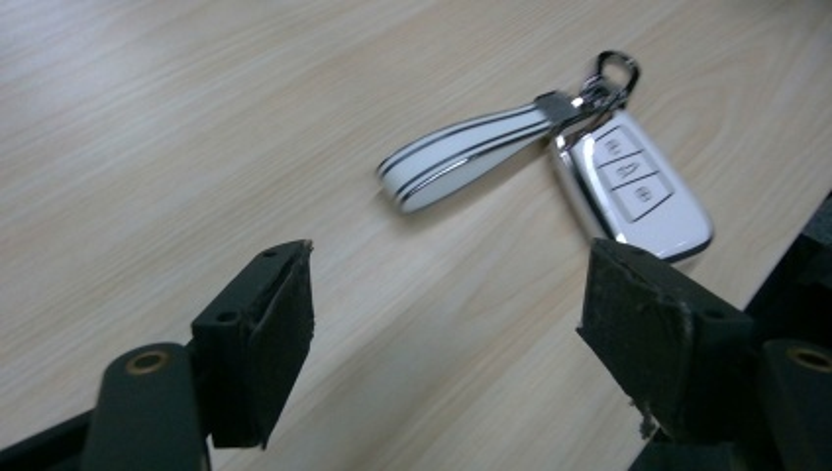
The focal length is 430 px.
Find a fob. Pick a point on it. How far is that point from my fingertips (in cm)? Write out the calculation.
Where the fingertips would meet: at (452, 264), depth ≈ 11.4 cm
Fob: at (636, 207), depth ≈ 15.1 cm
Forward = object depth - fingertip depth = 15.1 - 11.4 = 3.7 cm
Right of the fingertips ≈ 6.9 cm
Down from the fingertips ≈ -1.8 cm
Straight-line distance = √(forward² + right² + down²) = √(3.7² + 6.9² + (-1.8)²) = 8.0 cm
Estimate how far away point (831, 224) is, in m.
0.179
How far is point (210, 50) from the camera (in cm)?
18.8
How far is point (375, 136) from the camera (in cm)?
17.4
